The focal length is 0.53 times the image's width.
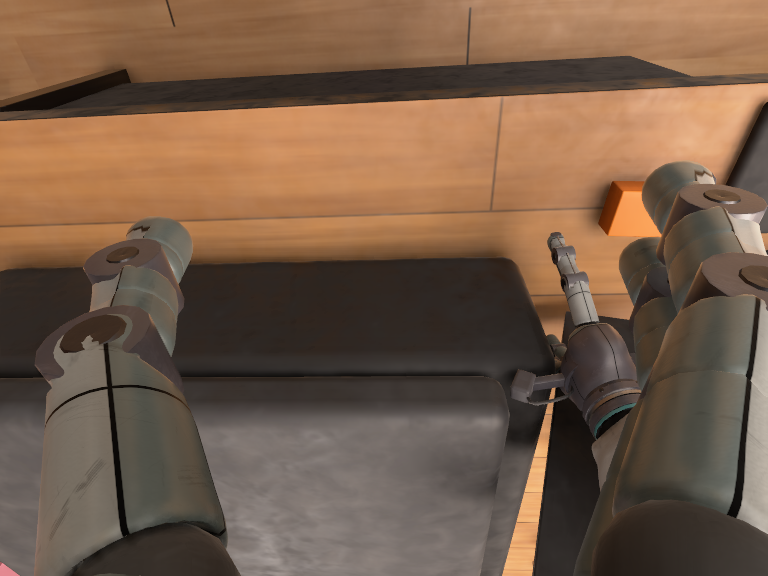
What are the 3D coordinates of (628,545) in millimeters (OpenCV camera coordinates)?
(23, 24, 40)

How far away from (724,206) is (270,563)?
2.131ft

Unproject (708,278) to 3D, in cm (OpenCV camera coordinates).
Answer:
(5.2, -0.2, 6.7)

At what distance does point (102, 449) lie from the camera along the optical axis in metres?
0.059

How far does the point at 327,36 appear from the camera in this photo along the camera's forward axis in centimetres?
108.3

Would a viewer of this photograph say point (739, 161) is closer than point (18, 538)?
Yes

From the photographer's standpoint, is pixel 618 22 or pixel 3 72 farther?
pixel 3 72

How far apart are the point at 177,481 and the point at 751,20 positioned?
4.913 feet

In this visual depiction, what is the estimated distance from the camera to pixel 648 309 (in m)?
0.102

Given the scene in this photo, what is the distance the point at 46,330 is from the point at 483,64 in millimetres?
1054

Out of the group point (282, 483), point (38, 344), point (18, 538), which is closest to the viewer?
point (282, 483)

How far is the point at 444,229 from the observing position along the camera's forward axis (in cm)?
56.9

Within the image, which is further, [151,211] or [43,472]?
[151,211]

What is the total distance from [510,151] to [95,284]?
0.487 metres

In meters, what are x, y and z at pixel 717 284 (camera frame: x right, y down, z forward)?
(0.052, -0.001, 0.066)

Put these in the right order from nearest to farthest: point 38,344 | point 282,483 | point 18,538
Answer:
point 282,483, point 38,344, point 18,538

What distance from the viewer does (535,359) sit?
16.45 inches

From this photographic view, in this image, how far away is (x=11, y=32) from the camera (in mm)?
1111

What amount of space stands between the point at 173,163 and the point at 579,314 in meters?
0.506

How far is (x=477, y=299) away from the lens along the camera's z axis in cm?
49.6

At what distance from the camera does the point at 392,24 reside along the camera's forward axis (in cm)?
106.1

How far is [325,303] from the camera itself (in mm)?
506
